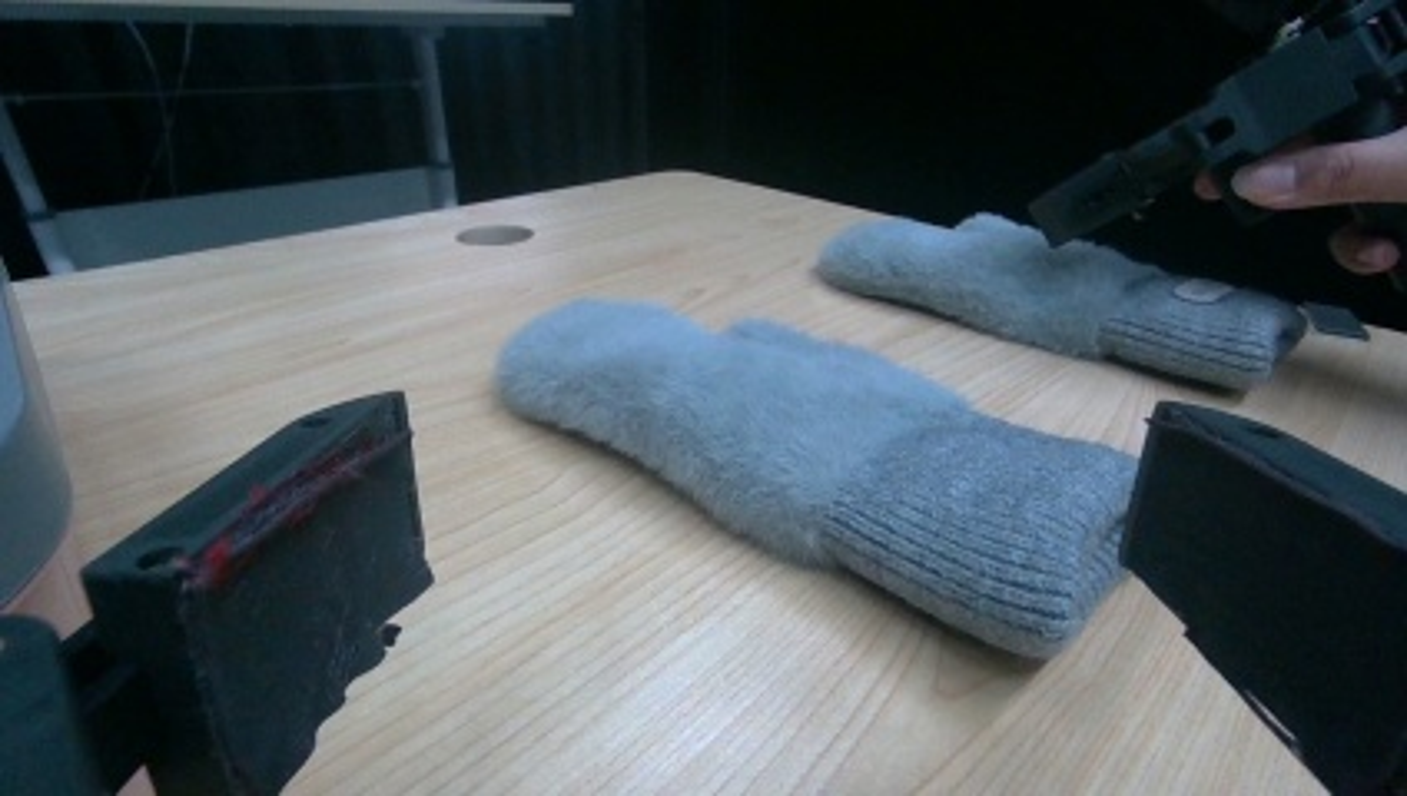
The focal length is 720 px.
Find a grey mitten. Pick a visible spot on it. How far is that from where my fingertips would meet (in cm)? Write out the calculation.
Where the fingertips would meet: pixel (768, 439), depth ≈ 11.2 cm
Grey mitten: pixel (827, 452), depth ≈ 19.5 cm
Forward = object depth - fingertip depth = 19.5 - 11.2 = 8.3 cm
Right of the fingertips ≈ 2.4 cm
Down from the fingertips ≈ 0.9 cm
Total distance = √(forward² + right² + down²) = √(8.3² + 2.4² + 0.9²) = 8.7 cm
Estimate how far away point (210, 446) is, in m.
0.242
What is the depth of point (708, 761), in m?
0.143
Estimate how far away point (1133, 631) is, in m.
0.176
